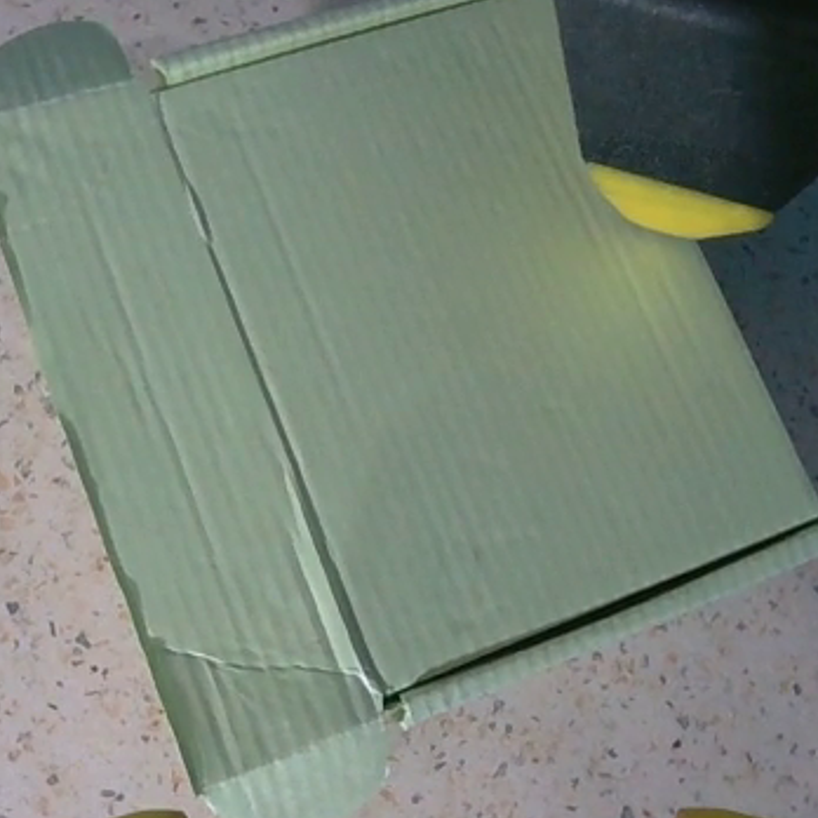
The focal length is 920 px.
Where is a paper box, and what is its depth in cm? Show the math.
Pixel: (421, 428)
Edge pixels: (223, 45), (521, 673)
Apparent size = √((521 - 223)² + (673 - 45)²) = 695 px
True size ≈ 14.6 cm
Distance from the camera = focal length · true size / apparent size = 920 · 14.6 / 695 = 19.3 cm
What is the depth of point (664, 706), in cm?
22.7
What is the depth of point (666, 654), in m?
0.230
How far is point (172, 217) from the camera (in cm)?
18.5
